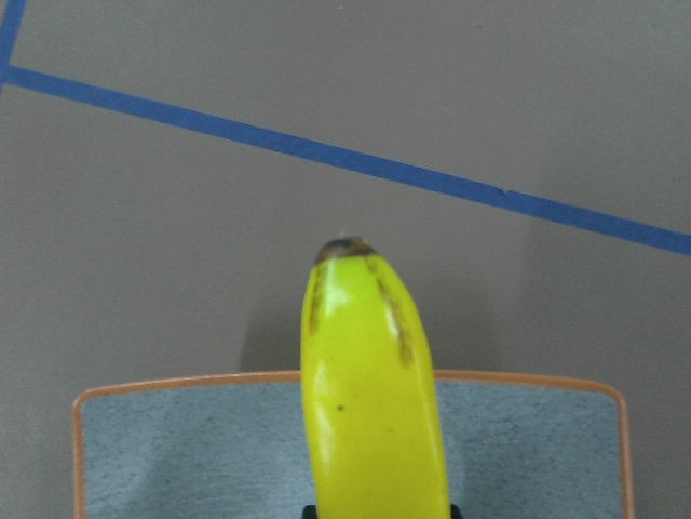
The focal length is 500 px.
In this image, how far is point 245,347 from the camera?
25.4cm

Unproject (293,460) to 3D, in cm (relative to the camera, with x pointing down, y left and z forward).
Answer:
(7.5, 2.0, 19.0)

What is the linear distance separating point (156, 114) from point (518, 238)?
196 mm

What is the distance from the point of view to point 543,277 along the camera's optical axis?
0.245 meters

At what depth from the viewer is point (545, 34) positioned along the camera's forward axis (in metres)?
0.250

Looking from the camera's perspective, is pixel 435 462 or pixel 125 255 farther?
pixel 125 255

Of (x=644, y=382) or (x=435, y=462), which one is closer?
(x=435, y=462)

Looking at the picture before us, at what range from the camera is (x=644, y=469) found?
0.238m

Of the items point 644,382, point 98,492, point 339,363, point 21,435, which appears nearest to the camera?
point 339,363

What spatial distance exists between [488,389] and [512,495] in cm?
4.5

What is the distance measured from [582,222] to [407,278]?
0.293ft

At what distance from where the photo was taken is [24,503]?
0.851 ft

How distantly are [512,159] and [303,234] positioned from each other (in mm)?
110

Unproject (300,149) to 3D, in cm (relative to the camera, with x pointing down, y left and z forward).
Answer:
(-5.7, 2.3, 25.6)

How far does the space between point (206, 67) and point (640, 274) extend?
24.1 cm

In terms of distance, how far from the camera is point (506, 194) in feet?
0.813

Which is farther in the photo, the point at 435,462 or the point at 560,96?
the point at 560,96

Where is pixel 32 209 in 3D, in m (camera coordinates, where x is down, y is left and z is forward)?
(-0.028, 0.166, 0.265)

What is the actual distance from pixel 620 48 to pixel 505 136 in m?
0.071

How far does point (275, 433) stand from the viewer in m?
0.192

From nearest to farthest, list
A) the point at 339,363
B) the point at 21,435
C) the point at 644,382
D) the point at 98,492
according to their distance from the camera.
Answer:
the point at 339,363
the point at 98,492
the point at 644,382
the point at 21,435

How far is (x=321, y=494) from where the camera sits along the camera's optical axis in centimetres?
14.0

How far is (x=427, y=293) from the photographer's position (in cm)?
24.8
